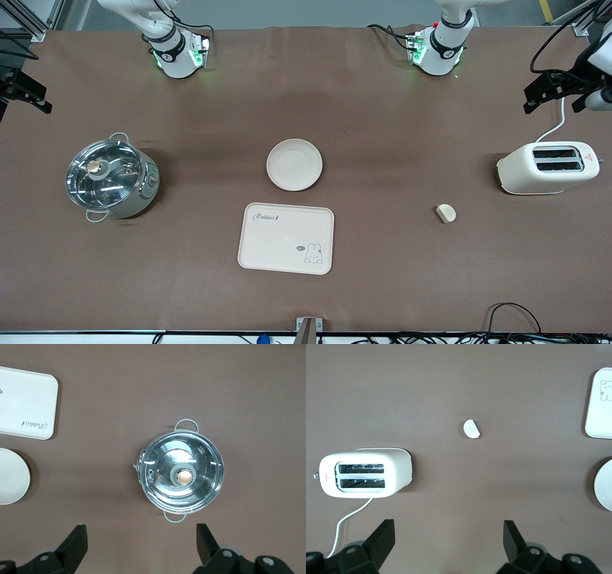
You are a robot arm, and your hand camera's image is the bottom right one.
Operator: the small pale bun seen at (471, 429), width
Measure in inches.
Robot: 1.7 inches.
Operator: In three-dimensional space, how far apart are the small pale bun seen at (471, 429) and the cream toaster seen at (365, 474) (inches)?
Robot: 13.6 inches.
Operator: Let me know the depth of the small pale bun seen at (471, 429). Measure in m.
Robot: 0.605 metres.
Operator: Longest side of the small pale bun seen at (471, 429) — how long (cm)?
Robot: 6.5 centimetres.
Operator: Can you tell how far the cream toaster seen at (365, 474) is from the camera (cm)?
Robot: 53.2 centimetres.
